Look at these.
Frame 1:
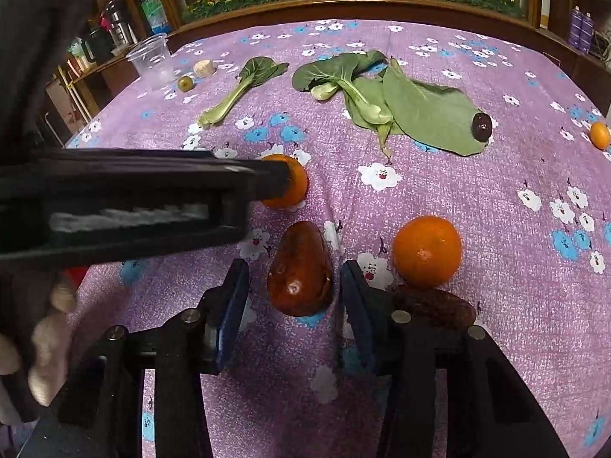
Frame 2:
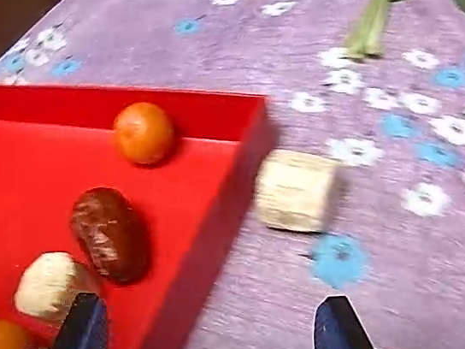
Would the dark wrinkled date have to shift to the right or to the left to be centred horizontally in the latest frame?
Right.

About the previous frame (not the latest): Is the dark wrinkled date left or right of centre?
Right.

